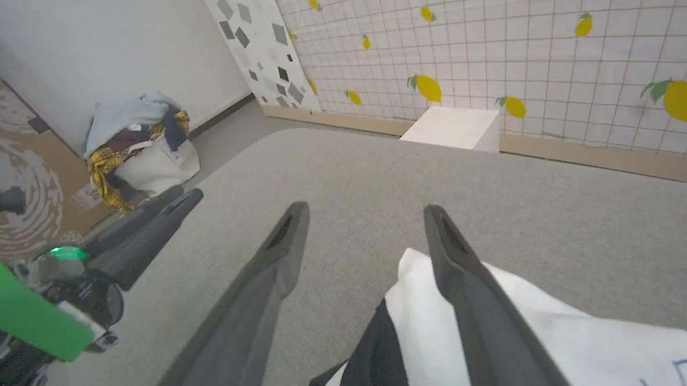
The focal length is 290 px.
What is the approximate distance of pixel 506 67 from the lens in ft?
2.36

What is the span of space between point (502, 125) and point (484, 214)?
2.223 ft

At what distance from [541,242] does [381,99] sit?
0.93 metres

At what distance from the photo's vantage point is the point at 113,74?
169.2 cm

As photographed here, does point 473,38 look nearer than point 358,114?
Yes

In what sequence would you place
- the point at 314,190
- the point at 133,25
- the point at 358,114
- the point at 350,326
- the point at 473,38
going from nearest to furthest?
the point at 350,326, the point at 314,190, the point at 473,38, the point at 358,114, the point at 133,25

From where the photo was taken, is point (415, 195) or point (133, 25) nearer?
point (415, 195)

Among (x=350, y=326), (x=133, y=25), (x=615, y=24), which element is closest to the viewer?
(x=350, y=326)

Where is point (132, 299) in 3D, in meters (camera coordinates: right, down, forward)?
(-0.253, 0.128, 0.356)

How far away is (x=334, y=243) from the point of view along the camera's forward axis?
0.32 m

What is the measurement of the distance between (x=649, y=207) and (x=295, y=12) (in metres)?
1.17

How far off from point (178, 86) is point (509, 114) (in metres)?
1.97

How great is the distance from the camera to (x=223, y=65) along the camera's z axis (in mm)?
2026

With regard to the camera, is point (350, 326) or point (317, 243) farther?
point (317, 243)

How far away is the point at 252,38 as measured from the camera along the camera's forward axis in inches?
52.40

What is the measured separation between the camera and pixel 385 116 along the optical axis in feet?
3.69

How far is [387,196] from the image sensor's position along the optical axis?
34.5 cm

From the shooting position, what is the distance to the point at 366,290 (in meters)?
0.26

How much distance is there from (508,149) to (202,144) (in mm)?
1919

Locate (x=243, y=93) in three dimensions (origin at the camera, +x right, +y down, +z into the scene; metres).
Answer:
(-0.733, -0.738, 2.161)

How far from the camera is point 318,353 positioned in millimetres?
230

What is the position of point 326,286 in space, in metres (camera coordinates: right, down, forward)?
(-0.015, 0.088, 0.277)

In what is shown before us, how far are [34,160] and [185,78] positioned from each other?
3.010 ft
